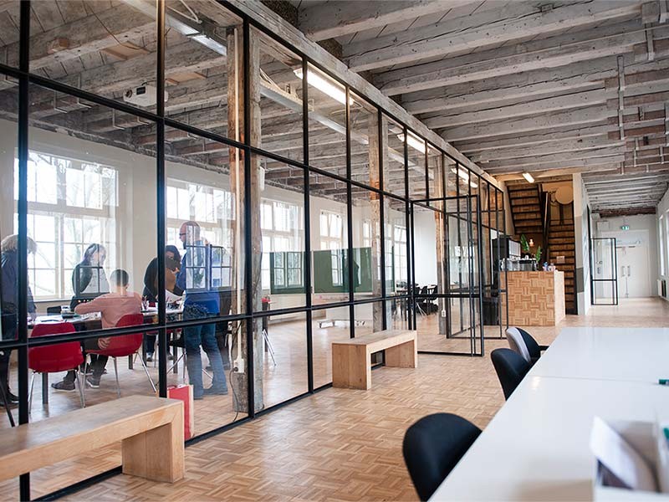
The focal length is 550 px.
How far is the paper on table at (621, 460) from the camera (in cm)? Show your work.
Edges: (627, 420), (627, 490)
Real size ≈ 15.6 cm
Size in the image = 490 - 420 = 70 px
Distance = focal length * real size / size in the image = 550 * 15.6 / 70 = 122.6 cm
